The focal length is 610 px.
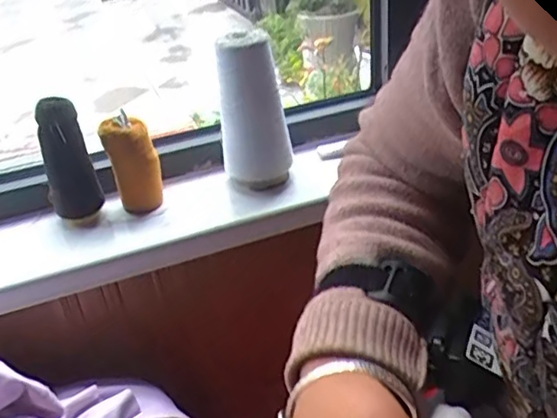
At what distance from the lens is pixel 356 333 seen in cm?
30.8

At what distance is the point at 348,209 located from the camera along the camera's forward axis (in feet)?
1.302

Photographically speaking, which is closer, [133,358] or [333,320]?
[333,320]

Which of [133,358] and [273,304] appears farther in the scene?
[273,304]

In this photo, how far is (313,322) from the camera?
0.322 metres

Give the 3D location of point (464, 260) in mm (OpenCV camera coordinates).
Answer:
(126, 35, 413)

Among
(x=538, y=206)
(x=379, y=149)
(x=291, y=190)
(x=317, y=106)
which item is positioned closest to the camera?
(x=538, y=206)

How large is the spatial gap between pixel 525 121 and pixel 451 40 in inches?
2.94

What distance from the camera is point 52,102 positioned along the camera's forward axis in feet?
2.433

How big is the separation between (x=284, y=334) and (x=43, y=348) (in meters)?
0.373

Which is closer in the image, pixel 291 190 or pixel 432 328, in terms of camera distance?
pixel 432 328

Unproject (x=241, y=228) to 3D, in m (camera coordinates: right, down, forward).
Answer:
(-0.044, 0.023, 0.728)

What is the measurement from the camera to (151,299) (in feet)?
2.547

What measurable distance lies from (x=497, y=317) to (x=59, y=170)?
60.7 cm

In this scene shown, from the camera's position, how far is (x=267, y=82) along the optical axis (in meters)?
0.731

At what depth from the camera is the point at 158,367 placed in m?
0.831

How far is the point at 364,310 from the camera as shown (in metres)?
0.321

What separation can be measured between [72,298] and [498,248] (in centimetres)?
55.6

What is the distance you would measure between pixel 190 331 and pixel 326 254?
0.504 meters

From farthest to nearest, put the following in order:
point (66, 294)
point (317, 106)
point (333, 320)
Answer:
point (317, 106) > point (66, 294) > point (333, 320)

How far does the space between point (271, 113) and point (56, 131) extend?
10.33 inches

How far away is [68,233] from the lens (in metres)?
0.759

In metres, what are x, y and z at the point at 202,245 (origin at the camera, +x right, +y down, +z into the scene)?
(-0.090, 0.043, 0.717)
